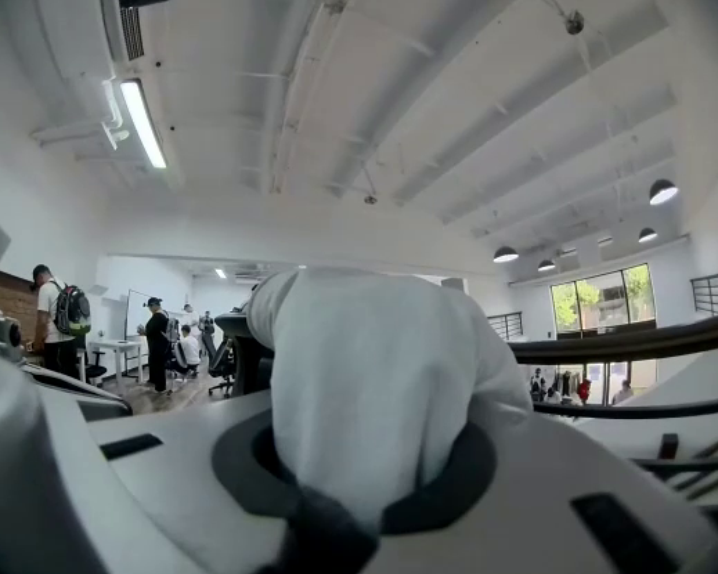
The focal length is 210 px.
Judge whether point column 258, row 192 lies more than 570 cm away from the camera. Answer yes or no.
No
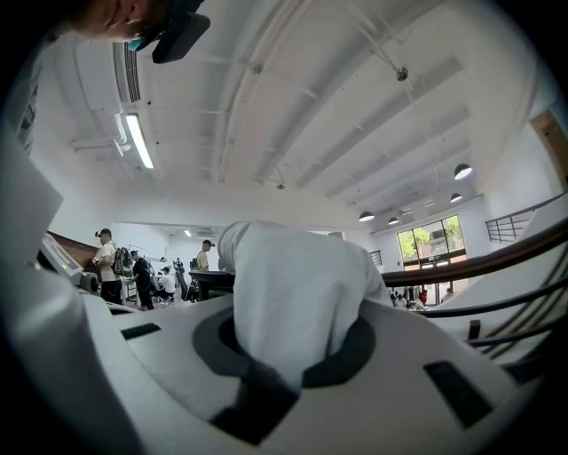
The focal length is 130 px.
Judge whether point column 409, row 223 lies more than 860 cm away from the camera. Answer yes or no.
No
